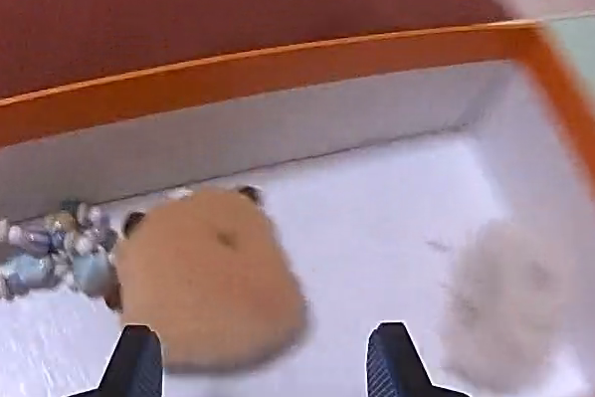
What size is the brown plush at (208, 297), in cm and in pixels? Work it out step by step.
Physical span ~ 5.3 cm
Edge pixels: (170, 199), (236, 367)
Span in the image = sqrt((236 - 170)**2 + (367 - 199)**2) = 180 px
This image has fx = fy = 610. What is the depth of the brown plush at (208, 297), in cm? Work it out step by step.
Depth = focal length * physical span / span in the image = 610 * 5.3 / 180 = 18.0 cm
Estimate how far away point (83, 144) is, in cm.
16.3
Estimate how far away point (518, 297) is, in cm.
19.9
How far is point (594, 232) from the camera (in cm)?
18.3
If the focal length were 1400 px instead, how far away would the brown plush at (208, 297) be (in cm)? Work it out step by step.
Depth = focal length * physical span / span in the image = 1400 * 5.3 / 180 = 41.2 cm
